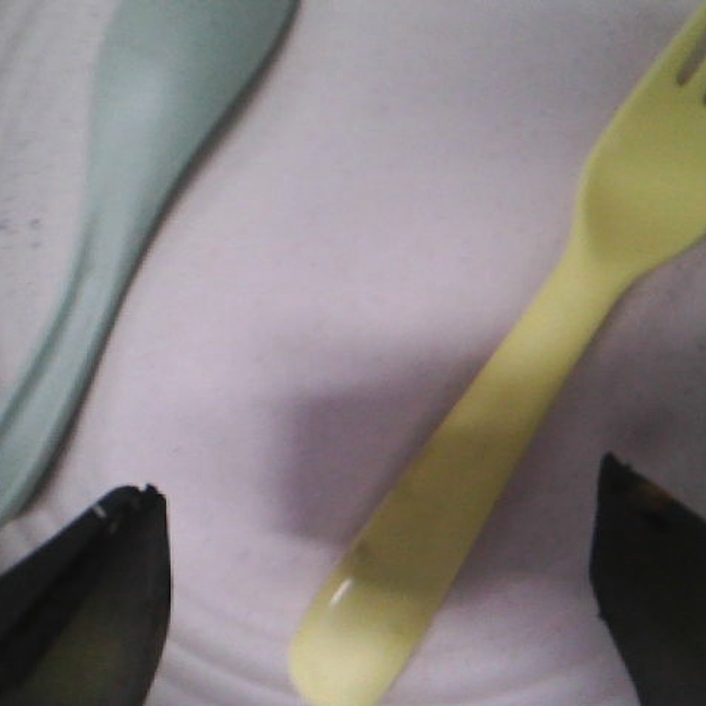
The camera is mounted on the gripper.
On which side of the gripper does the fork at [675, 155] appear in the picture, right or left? right
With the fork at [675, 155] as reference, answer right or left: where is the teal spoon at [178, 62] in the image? left
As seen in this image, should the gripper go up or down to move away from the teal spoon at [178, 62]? down
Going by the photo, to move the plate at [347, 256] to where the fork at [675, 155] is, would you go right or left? right
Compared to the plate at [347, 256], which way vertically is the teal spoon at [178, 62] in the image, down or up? up
